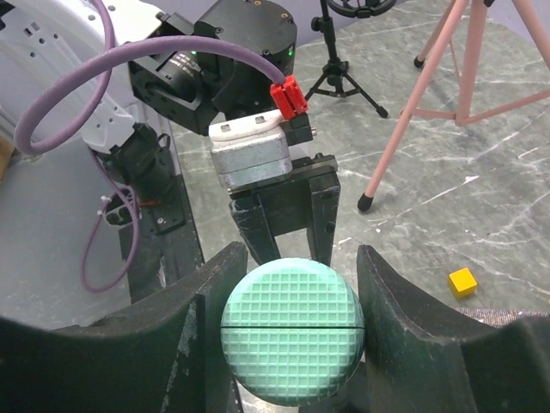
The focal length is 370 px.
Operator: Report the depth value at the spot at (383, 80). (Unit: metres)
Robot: Around 0.706 metres.
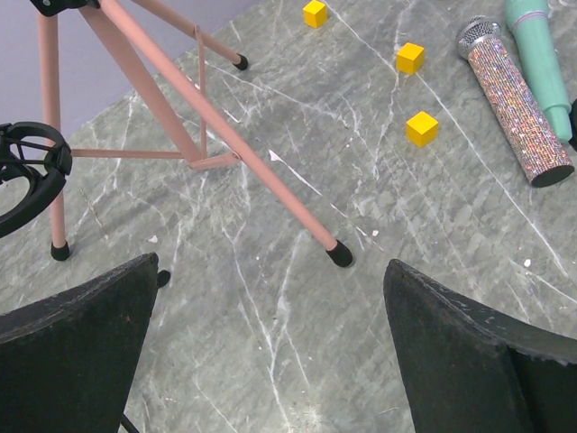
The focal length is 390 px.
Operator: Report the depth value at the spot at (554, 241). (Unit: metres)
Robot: Around 0.365 metres.
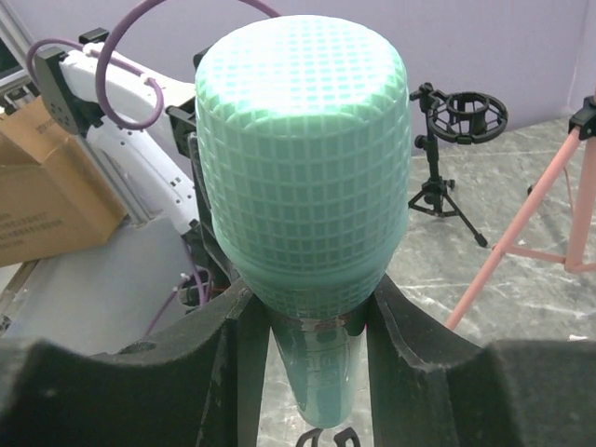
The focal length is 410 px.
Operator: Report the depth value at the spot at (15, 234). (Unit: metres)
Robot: Around 0.936 metres.
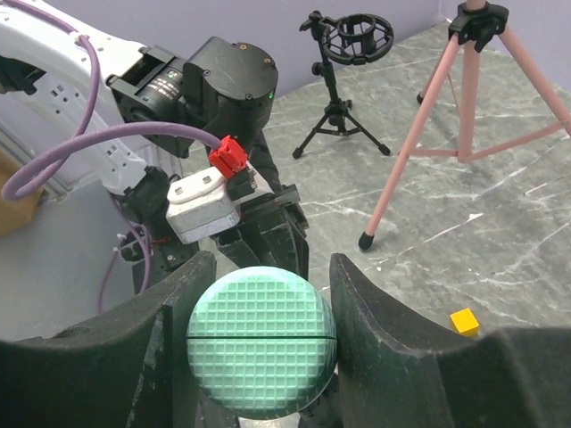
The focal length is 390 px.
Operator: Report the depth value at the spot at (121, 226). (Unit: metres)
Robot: Around 0.785 metres.
